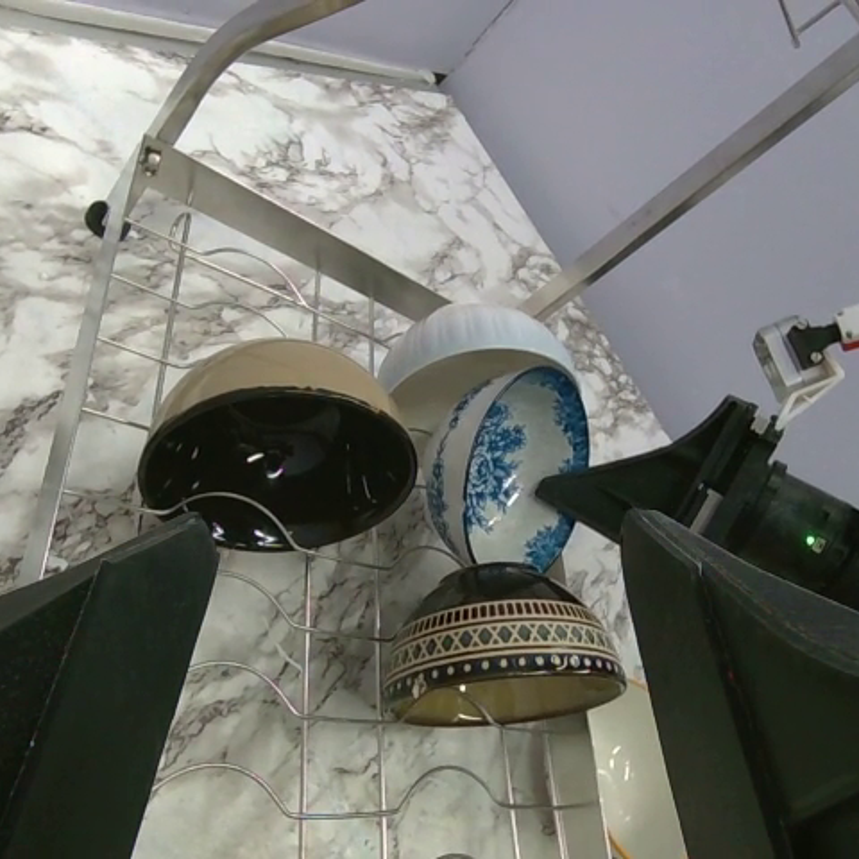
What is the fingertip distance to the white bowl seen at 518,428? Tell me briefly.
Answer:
My estimate: 10.5 inches.
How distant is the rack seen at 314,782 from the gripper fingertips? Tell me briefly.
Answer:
approx 9.5 inches
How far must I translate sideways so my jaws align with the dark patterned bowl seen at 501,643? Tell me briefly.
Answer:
Roughly 1.1 inches right.
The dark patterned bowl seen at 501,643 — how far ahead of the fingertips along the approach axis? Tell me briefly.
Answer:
About 1.5 inches, forward only.
